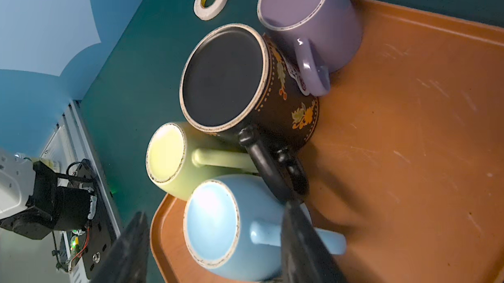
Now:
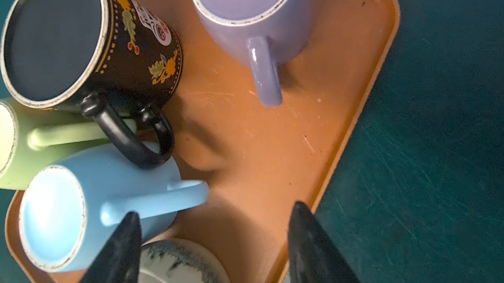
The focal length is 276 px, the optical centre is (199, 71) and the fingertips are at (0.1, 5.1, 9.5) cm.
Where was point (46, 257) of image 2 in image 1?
[203, 254]
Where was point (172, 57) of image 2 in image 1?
[311, 107]
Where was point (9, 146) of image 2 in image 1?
[179, 158]
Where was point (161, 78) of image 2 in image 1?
[299, 124]
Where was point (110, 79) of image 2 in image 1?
[260, 118]
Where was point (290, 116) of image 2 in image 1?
[448, 187]
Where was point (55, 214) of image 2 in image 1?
[214, 219]
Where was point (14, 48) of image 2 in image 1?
[190, 84]
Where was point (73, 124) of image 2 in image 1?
[224, 151]
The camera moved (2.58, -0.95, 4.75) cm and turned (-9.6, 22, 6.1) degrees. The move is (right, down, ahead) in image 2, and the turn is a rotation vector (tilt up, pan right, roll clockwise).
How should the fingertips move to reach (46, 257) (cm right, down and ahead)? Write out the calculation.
Same point in image 1: (203, 254)
Lens distortion: small
With the camera's turn undone = (203, 254) rotated by (9.6, -22, -6.1) degrees = (114, 205)
Parallax in x = 114 - 46 = 68 px
Pixels from centre = 114 - 199 = -85 px
Depth = (focal length · move right - pixels from centre · move ahead) / parallax = (276 · 2.58 - (-85) · 4.75) / 68 = (712.08 - (-403.75)) / 68 = 1115.83 / 68 = 16.4 cm
Right of the camera ≈ -9.1 cm
Down from the camera ≈ 10.3 cm
Offset = (right, down, depth) - fingertips = (-9.1, 10.3, 16.4) - (0.1, 5.1, 9.5) = (-9.2, 5.2, 6.9) cm
Between the fingers? no
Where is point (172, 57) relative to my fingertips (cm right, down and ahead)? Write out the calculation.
Same point in image 1: (311, 107)
Lens distortion: small
With the camera's turn undone = (311, 107) rotated by (9.6, -22, -6.1) degrees = (200, 53)
Parallax in x = 200 - 172 = 28 px
Pixels from centre = 200 - 199 = 1 px
Depth = (focal length · move right - pixels from centre · move ahead) / parallax = (276 · 2.58 - 1 · 4.75) / 28 = (712.08 - 4.75) / 28 = 707.33 / 28 = 25.3 cm
Right of the camera = (x - centre x) · depth / focal length = (172 - 199) · 25.3 / 276 = -2.5 cm
Down from the camera = (y - centre y) · depth / focal length = (57 - 71) · 25.3 / 276 = -1.3 cm
Offset = (right, down, depth) - fingertips = (-2.5, -1.3, 25.3) - (0.1, 5.1, 9.5) = (-2.6, -6.4, 15.8) cm
Between the fingers? no
